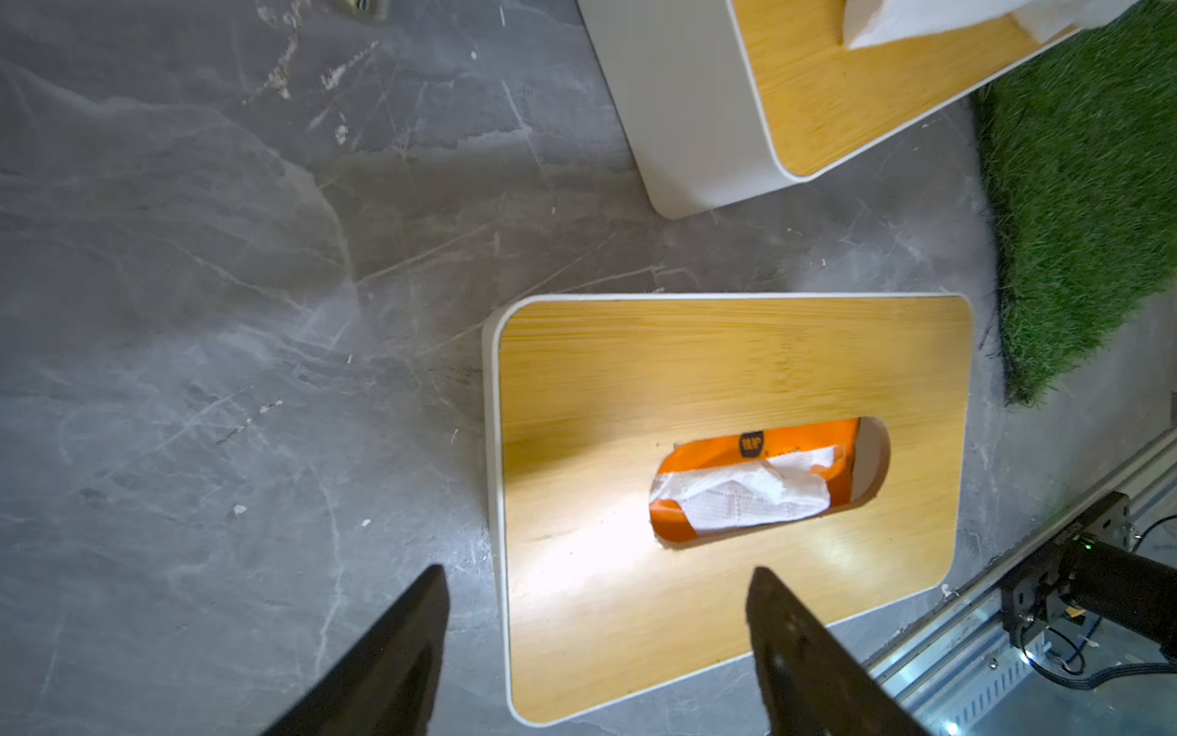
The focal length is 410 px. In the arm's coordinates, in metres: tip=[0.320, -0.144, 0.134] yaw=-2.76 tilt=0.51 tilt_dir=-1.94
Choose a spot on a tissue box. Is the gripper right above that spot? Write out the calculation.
Tissue box: at (636, 381)
Spot straight below the gripper: (554, 524)
Gap right in the picture ≈ 0.028 m
Gap up in the picture ≈ 0.040 m
Picture right, in the arm's axes = (cos(yaw), sin(yaw)) = (cos(-2.76), sin(-2.76)) = (-0.928, -0.372)
Picture up, in the arm's axes = (-sin(yaw), cos(yaw)) = (0.372, -0.928)
Move = gap right · picture right + gap up · picture up = 0.028 · (-0.928, -0.372) + 0.040 · (0.372, -0.928) = (-0.011, -0.048) m
New position = tip + move = (0.320, -0.144) + (-0.011, -0.048) = (0.309, -0.192) m
Distance to move = √((-0.011)² + (-0.048)²) = 0.049 m
Lined up (within 0.02 m)? 0.049 ≥ 0.02, so no
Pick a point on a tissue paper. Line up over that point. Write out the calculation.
Tissue paper: at (746, 495)
Spot straight below the gripper: (554, 524)
Gap right in the picture ≈ 0.071 m
Gap up in the picture ≈ -0.002 m
Picture right, in the arm's axes = (cos(yaw), sin(yaw)) = (cos(-2.76), sin(-2.76)) = (-0.928, -0.372)
Picture up, in the arm's axes = (-sin(yaw), cos(yaw)) = (0.372, -0.928)
Move = gap right · picture right + gap up · picture up = 0.071 · (-0.928, -0.372) + (-0.002) · (0.372, -0.928) = (-0.067, -0.025) m
New position = tip + move = (0.320, -0.144) + (-0.067, -0.025) = (0.253, -0.169) m
Distance to move = √((-0.067)² + (-0.025)²) = 0.072 m
Lined up to begin with (within 0.02 m)? 0.072 ≥ 0.02, so no
